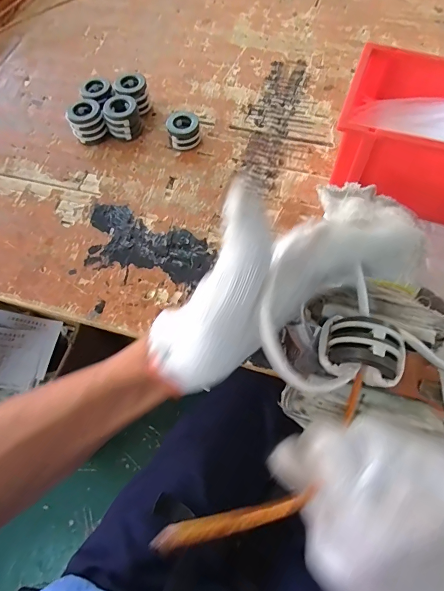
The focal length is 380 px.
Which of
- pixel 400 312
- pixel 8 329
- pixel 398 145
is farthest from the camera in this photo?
pixel 8 329

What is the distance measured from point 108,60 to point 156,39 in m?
0.094

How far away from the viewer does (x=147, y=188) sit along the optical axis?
51.8 cm

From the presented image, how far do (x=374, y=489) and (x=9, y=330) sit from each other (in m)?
0.971

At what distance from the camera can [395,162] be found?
0.417 m

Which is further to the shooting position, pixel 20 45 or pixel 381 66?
pixel 20 45

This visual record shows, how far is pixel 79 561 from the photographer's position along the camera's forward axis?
0.482 m

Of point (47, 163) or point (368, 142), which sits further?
point (47, 163)

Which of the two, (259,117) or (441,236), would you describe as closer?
(441,236)

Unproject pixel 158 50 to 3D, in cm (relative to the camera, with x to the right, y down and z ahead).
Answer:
(-11.0, -42.4, 65.7)

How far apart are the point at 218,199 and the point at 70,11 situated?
517mm

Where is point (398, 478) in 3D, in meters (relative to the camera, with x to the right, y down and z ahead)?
(0.089, 0.093, 0.192)

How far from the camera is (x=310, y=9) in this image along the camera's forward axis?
2.296ft

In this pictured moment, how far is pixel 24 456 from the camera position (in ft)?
0.837

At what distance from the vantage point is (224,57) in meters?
0.642

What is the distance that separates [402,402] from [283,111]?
0.482m

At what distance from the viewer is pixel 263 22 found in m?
0.684

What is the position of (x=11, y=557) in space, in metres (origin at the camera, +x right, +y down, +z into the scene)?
(-0.558, 0.696, 1.006)

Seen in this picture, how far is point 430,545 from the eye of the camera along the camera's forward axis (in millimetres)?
172

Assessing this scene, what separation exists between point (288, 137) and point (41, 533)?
1150 mm

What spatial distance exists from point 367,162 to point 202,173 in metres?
0.217

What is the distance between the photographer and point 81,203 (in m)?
0.512

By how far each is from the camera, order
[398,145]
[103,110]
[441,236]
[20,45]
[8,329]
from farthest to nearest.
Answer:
[8,329] > [20,45] > [103,110] > [441,236] > [398,145]
